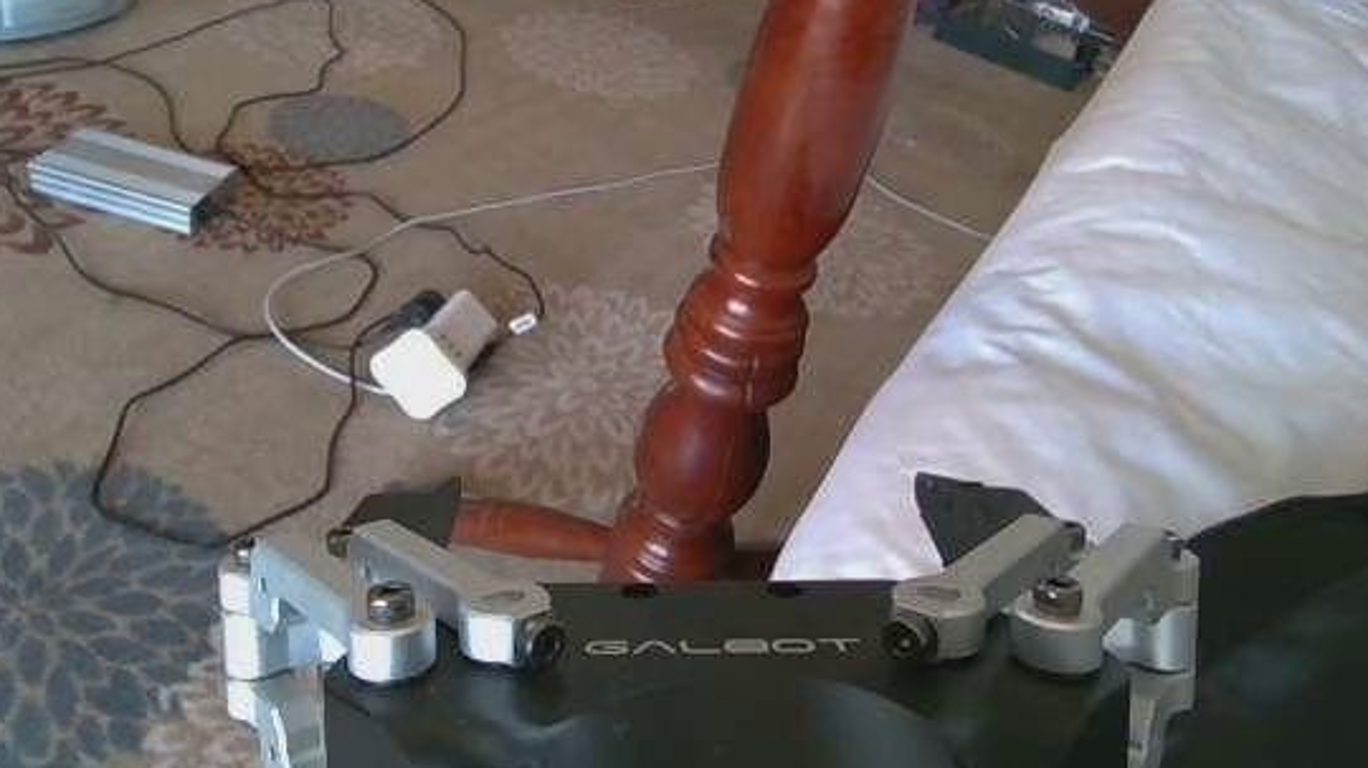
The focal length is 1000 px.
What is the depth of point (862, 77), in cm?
61.1
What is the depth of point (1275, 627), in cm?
32.2
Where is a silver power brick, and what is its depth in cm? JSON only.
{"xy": [135, 176], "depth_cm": 145.8}
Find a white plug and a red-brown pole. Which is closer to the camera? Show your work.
White plug: at (424, 366), depth ≈ 121.7 cm
Red-brown pole: at (801, 150), depth ≈ 63.5 cm
Comparison: 63.5 < 121.7
Closer: red-brown pole
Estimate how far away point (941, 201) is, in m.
2.03
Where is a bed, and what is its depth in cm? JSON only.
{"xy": [1166, 277], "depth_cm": 61.2}
